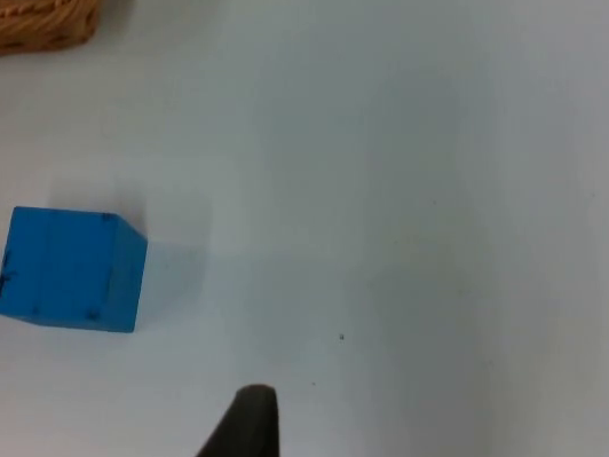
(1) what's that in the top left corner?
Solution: It looks like the edge of a brown woven basket.
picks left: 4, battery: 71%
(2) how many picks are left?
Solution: 4 picks
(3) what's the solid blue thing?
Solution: a blue cube
(4) Tell me the distance from the camera to the basket seen at [14, 4]. Measure in cm. Roughly is fine. Say it as you would aloud.
Solution: thirty-three centimetres
(5) The basket seen at [14, 4] to the blue cube seen at [69, 270], how far? Measure in cm. Roughly is fine. Say it as you would aloud.
Solution: thirteen centimetres
(6) how far away is the blue cube seen at [69, 270] from the camera in this shot
Measure in cm. Roughly is fine. Say it as you would aloud.
Solution: thirty-one centimetres
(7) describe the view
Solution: A pale, mostly empty surface with a blue cube on the left, part of a brown woven item in the top left corner, and a dark gripper tip at the bottom edge.
